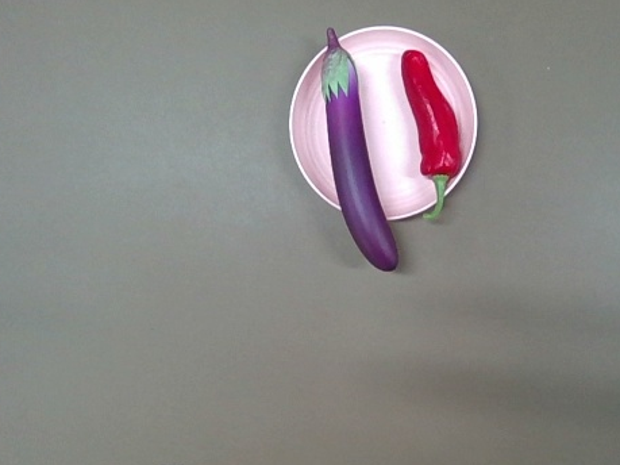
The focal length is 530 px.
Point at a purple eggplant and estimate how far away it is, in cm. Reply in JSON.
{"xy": [364, 215], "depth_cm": 52.6}
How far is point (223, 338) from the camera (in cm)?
61.1
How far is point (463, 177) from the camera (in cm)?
57.9
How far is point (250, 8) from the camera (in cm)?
56.2
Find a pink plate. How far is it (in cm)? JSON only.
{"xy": [405, 192], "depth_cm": 57.5}
